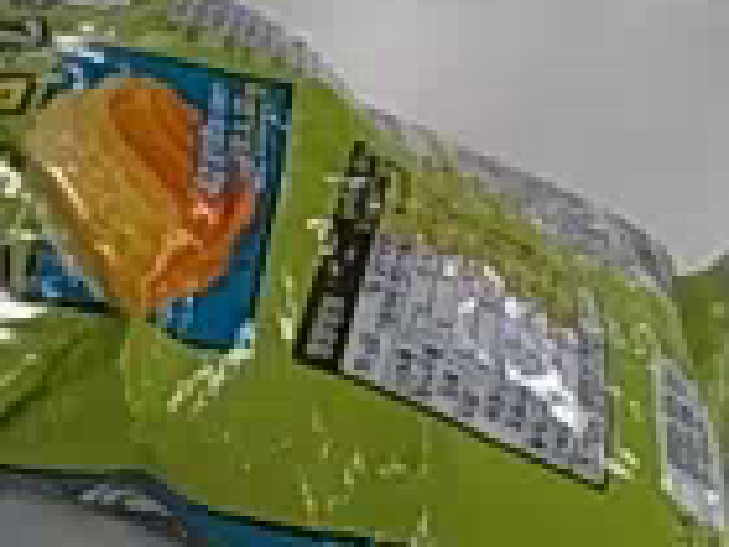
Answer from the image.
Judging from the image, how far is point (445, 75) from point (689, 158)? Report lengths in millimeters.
121 millimeters.
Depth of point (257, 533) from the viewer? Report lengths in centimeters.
20.0 centimeters.
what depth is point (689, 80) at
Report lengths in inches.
20.8 inches.
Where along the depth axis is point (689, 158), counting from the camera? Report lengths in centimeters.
46.9 centimeters.
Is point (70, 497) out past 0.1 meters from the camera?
Yes.
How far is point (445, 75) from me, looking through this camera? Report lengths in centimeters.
41.2 centimeters.
